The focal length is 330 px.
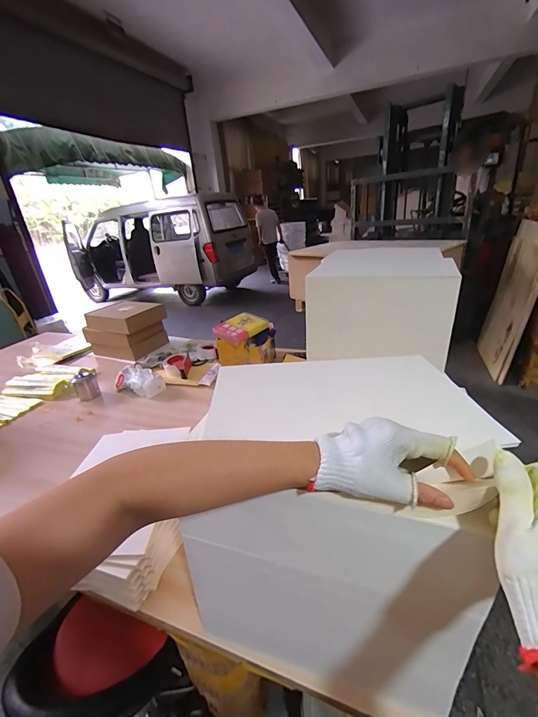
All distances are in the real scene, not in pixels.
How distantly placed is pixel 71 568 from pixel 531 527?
372mm

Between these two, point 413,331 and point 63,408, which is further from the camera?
point 63,408

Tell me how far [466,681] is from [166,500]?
1.662 metres

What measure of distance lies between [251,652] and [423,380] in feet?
1.775

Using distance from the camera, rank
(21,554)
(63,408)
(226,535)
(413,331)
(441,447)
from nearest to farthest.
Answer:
(21,554) < (441,447) < (226,535) < (413,331) < (63,408)

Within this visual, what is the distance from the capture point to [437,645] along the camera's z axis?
40.1 centimetres

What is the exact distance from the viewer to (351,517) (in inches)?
13.72

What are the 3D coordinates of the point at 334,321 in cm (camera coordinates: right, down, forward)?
(19.6, -11.0, 97.7)

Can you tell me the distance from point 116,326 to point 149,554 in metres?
1.387

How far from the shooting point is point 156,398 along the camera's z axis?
1422 mm

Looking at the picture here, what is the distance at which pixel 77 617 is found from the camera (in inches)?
34.71

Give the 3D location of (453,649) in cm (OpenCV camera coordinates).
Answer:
(22.2, 35.1, 39.4)

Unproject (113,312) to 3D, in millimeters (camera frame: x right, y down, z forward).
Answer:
(-873, -258, 1837)

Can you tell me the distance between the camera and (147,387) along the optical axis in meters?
1.384

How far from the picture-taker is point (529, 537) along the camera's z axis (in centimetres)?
25.1

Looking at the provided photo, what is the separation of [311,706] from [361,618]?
0.855m

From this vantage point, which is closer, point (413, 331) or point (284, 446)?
point (284, 446)

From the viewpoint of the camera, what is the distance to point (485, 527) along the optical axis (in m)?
0.303

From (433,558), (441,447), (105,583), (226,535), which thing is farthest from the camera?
(105,583)

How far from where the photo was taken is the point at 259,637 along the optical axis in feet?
1.736

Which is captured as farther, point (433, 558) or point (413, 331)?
point (413, 331)

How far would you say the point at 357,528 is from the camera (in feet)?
1.165

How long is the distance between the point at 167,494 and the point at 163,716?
54.98 inches
